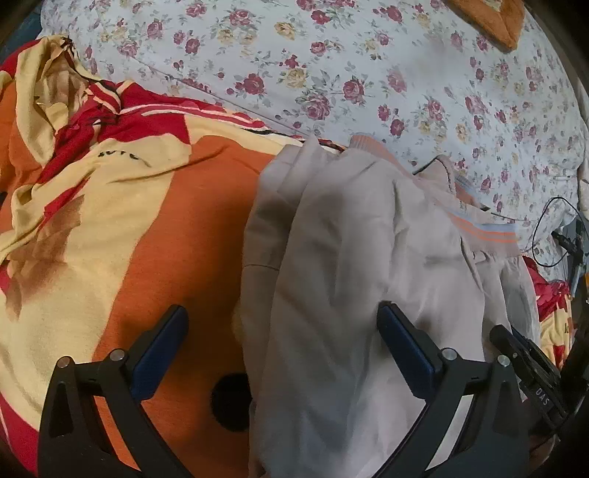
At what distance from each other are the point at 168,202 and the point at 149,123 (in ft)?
0.389

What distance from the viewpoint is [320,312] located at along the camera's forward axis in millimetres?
90

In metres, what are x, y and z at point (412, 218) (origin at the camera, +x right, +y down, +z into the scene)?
(0.079, -0.014, 0.123)

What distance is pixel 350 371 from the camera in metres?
0.078

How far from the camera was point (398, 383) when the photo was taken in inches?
3.31

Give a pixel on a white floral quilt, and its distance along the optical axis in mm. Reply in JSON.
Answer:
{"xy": [368, 73], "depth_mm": 192}

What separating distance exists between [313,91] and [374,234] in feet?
0.625

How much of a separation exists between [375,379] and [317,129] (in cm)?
24.5

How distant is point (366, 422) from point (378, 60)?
0.318 metres

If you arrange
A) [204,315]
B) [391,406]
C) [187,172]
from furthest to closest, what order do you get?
[187,172]
[204,315]
[391,406]

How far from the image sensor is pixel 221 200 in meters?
0.164

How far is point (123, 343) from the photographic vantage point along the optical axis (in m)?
0.095

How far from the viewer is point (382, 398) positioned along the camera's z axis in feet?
0.257

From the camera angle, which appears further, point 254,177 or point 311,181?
point 254,177

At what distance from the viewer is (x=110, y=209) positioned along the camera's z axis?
12.5cm

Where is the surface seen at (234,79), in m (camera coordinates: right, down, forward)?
(-0.056, -0.180, 0.203)

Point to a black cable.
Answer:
[533,238]

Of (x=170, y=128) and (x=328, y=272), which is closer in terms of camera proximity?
(x=328, y=272)

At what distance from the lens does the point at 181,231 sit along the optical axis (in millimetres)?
141
